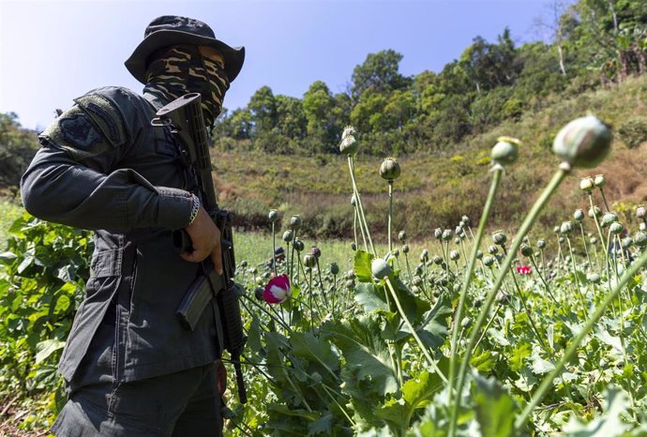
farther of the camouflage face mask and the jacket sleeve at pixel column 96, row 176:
the camouflage face mask
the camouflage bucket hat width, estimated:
1.0 ft
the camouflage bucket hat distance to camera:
5.1 ft
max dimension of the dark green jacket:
2.4 ft
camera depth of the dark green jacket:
4.6 ft
